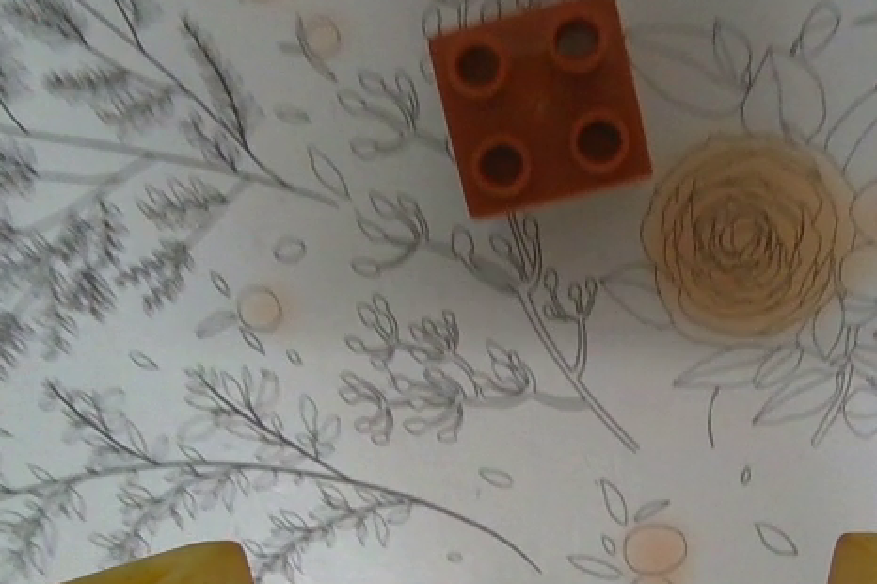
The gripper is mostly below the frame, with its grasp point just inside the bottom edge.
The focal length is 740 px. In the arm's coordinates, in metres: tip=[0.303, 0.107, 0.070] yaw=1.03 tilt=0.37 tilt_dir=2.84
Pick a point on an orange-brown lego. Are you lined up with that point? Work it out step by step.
Orange-brown lego: pixel (537, 89)
Going straight down, the gripper lands at: (563, 449)
Error right in the image ~ -0.002 m
Error up in the image ~ 0.067 m
Image right, in the arm's axes = (cos(yaw), sin(yaw)) = (cos(1.03), sin(1.03)) = (0.515, 0.857)
Image up, in the arm's axes = (-sin(yaw), cos(yaw)) = (-0.857, 0.515)
Move = error right * image right + error up * image up = -0.002 * (0.515, 0.857) + 0.067 * (-0.857, 0.515) = (-0.058, 0.033) m
Target = tip + move = (0.303, 0.107) + (-0.058, 0.033) = (0.245, 0.140) m
Length of the move = sqrt((-0.058)**2 + 0.033**2) = 0.067 m
Lined up (within 0.02 m)? 0.067 >= 0.02, so no
